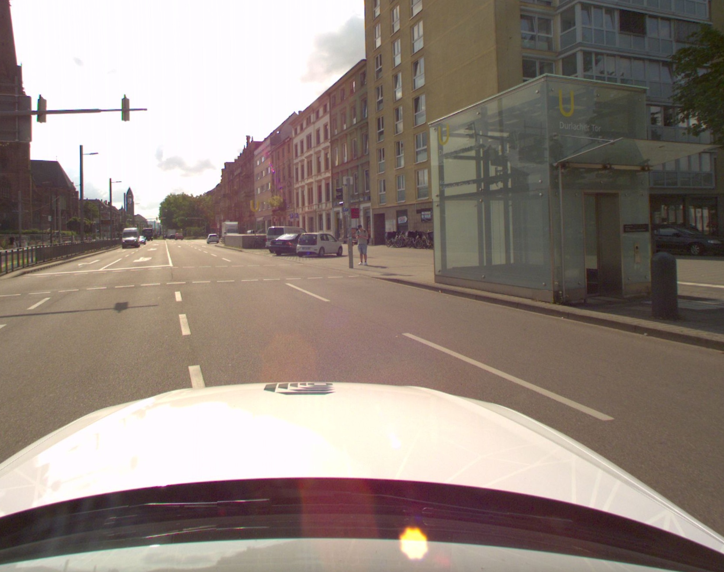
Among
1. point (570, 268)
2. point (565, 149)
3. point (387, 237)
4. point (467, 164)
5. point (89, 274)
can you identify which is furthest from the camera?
point (387, 237)

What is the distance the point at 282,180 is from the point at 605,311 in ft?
202

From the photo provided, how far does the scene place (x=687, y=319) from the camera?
24.0ft

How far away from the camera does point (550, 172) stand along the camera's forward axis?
879 cm

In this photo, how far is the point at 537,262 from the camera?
361 inches

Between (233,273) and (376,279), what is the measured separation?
5.07 meters

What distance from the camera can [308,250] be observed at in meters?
25.4

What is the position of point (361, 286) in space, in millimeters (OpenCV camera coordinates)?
(-90, -27, 11462)

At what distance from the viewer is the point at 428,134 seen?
1145 centimetres

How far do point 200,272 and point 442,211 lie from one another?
857 cm

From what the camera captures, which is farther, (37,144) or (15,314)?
(37,144)

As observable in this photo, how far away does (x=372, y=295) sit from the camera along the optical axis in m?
9.93

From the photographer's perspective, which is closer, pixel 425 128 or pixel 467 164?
pixel 467 164

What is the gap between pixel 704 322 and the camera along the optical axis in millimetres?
7132

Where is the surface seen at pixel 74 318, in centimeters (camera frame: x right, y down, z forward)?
(-518, 63, 698)

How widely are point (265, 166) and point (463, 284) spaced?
69934mm

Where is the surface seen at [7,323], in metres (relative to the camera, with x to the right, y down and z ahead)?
(-6.20, 0.70, 6.61)

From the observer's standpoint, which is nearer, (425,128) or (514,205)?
(514,205)

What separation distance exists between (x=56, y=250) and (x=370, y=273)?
1950cm

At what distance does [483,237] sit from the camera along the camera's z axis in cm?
1015

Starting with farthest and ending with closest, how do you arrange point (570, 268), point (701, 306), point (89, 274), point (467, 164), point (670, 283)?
point (89, 274) → point (670, 283) → point (570, 268) → point (467, 164) → point (701, 306)

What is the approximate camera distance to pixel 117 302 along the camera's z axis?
8.60 m

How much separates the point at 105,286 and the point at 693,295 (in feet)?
45.6
